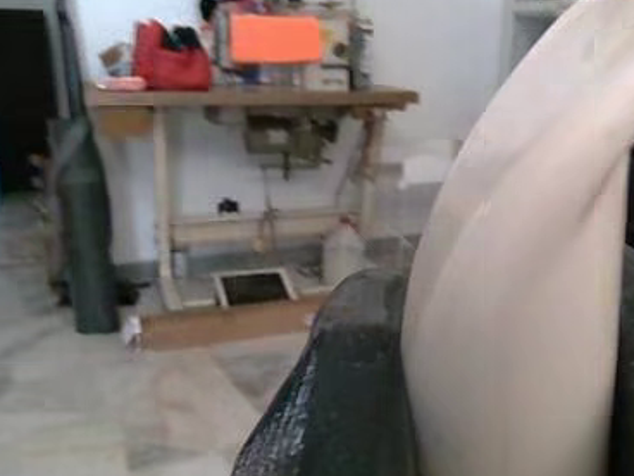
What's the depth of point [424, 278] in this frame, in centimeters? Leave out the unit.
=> 6.4
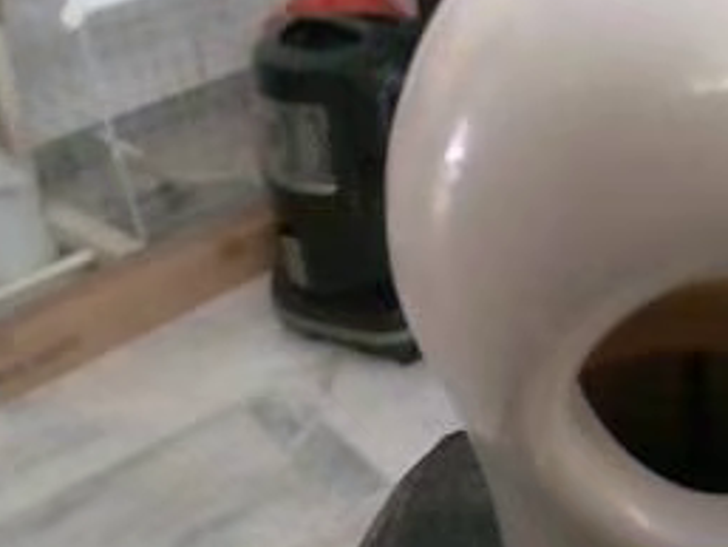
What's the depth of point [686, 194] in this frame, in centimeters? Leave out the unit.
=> 6.2
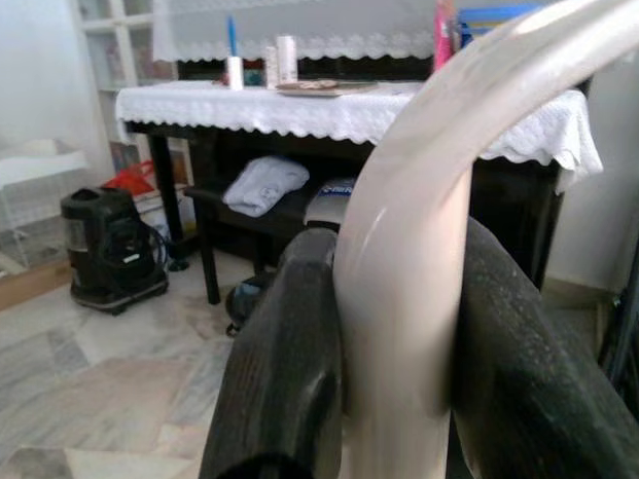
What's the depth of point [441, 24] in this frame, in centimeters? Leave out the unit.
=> 80.1
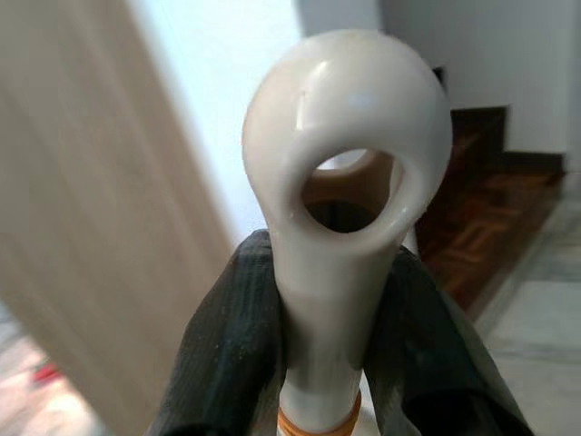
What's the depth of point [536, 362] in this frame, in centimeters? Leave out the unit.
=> 100.5
